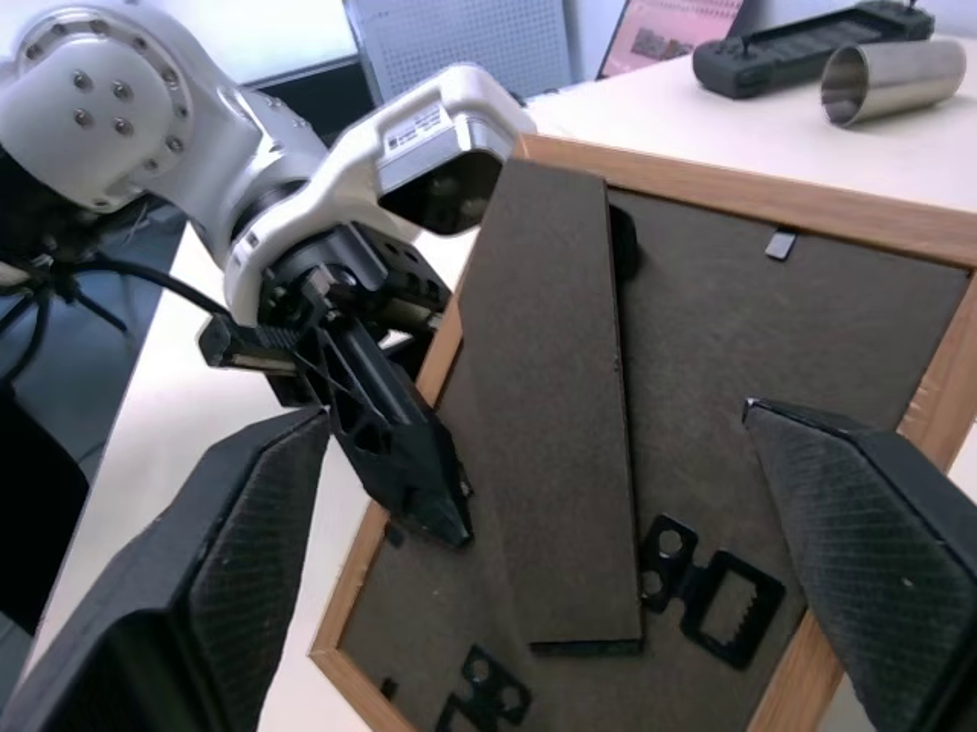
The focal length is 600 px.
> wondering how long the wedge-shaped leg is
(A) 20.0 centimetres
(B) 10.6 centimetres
(B)
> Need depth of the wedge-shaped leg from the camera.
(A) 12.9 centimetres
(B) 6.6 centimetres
(A)
